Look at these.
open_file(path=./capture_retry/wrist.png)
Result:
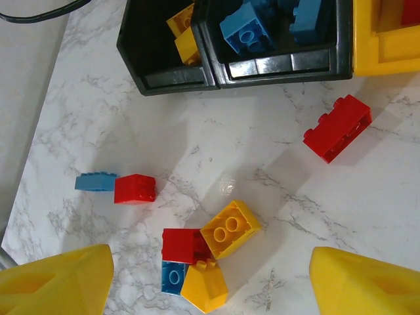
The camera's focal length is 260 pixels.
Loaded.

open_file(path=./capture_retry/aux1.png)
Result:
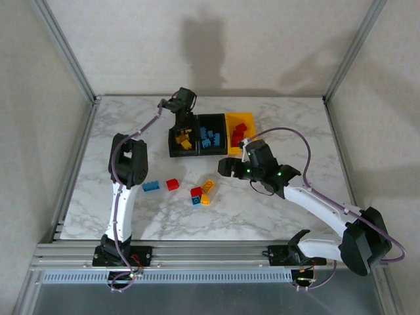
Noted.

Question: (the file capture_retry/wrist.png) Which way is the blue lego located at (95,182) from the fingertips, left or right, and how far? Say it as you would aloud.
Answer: Left: one hundred fifty-eight millimetres.

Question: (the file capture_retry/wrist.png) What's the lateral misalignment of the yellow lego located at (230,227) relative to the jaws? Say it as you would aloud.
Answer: Right: sixteen millimetres.

